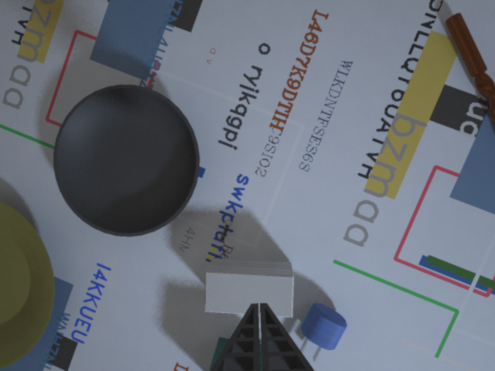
Sideways, where's the drill bit compared to the fingertips? Round it. Answer: Best guess: 17 cm to the right.
What is the fingertip distance to the bolt? Round it. Answer: 10 cm.
Do we move right or left to line up with point (162, 130)? Answer: Pretty sure it's left.
whats the distance gripper tips -> the bowl near (126, 160)
Round it. Answer: Looks like 17 cm.
Along the direction of approach, how far does the plug lie ahead of the tips? Round it. Answer: About 7 cm along the axis.
Left or right of the gripper: the plug? Answer: Right, judging by the image.
